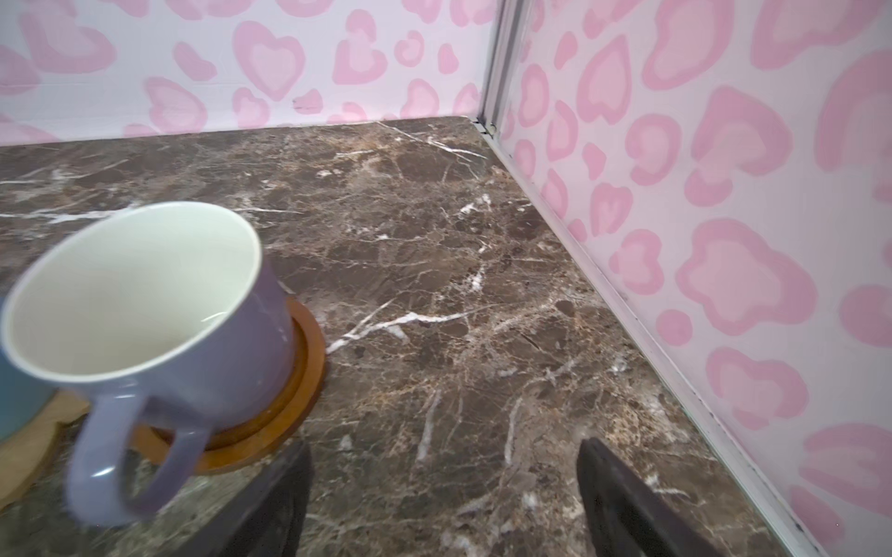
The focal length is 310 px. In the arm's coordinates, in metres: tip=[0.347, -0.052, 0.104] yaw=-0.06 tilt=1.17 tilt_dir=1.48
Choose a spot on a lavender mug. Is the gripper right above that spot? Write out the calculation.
Lavender mug: pixel (144, 318)
Going straight down, the gripper lands at: (425, 504)
Offset right in the picture: about -0.159 m
Offset up in the picture: about 0.074 m
Picture right, in the arm's axes = (cos(yaw), sin(yaw)) = (cos(-0.06), sin(-0.06)) = (0.998, -0.060)
Picture up, in the arm's axes = (-sin(yaw), cos(yaw)) = (0.060, 0.998)
Move = offset right * picture right + offset up * picture up = -0.159 * (0.998, -0.060) + 0.074 * (0.060, 0.998) = (-0.154, 0.083) m
New position = tip + move = (0.347, -0.052) + (-0.154, 0.083) = (0.193, 0.031) m
Length of the move = sqrt((-0.154)^2 + 0.083^2) = 0.175 m
Lined up (within 0.02 m)? 0.175 >= 0.02, so no
